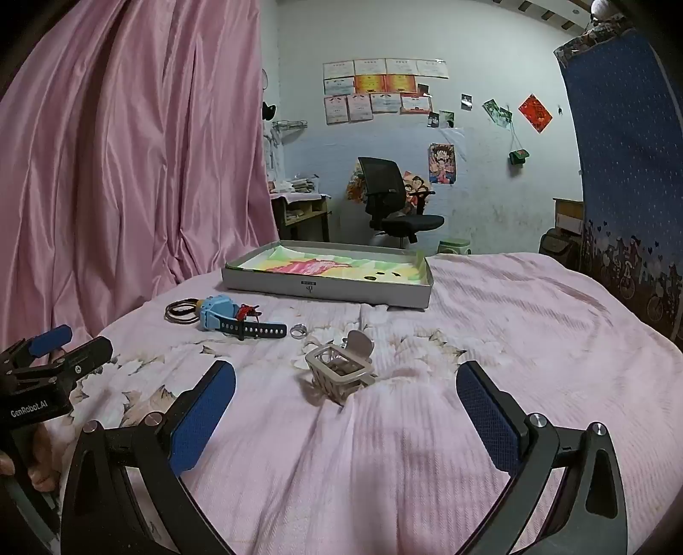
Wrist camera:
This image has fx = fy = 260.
**Question:** Point to the grey box.
**Answer:** (325, 290)

